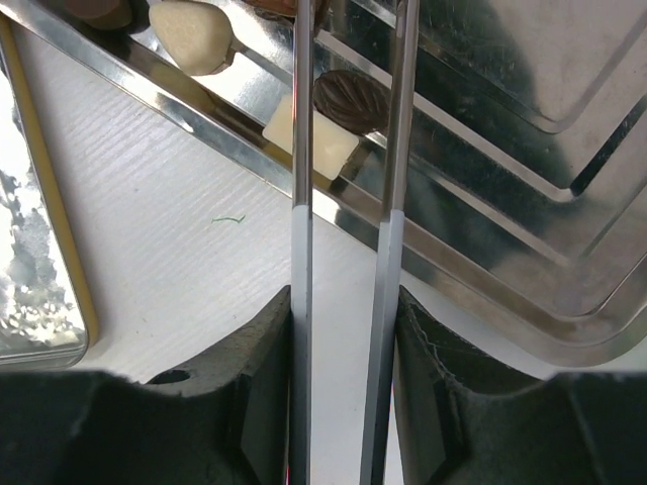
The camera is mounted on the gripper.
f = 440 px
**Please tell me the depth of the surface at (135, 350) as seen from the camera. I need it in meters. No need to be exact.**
roughly 0.23 meters

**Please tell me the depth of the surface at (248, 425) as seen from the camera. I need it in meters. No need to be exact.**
roughly 0.07 meters

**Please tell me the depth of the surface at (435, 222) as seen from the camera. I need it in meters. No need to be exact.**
roughly 0.20 meters

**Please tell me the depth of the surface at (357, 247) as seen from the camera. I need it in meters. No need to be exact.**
roughly 0.21 meters

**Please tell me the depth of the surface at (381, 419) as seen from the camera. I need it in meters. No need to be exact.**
roughly 0.12 meters

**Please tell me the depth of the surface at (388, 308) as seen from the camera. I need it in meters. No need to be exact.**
roughly 0.12 meters

